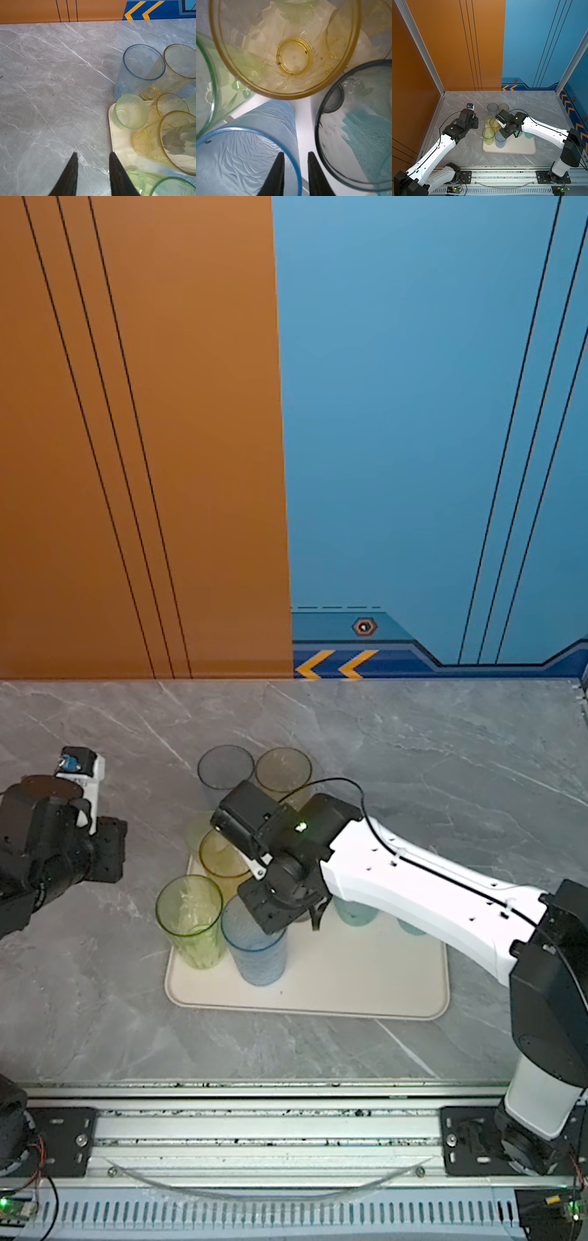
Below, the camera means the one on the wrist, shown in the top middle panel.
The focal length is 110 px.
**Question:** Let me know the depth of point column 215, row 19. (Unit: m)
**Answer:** 0.061 m

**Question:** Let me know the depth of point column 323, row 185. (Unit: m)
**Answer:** 0.062 m

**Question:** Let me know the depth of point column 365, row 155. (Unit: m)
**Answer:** 0.103 m

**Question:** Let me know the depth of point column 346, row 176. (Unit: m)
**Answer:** 0.079 m

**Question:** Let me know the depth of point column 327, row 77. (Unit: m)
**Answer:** 0.066 m

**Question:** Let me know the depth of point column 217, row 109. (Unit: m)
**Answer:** 0.073 m

